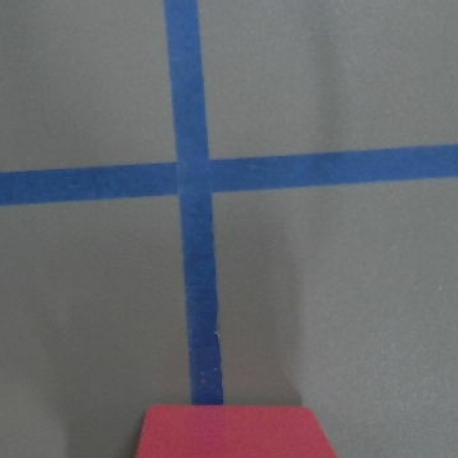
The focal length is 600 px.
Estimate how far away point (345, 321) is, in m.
0.187
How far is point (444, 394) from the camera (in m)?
0.188
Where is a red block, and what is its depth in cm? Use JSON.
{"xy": [200, 452], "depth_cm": 15.5}
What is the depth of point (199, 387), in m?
0.187
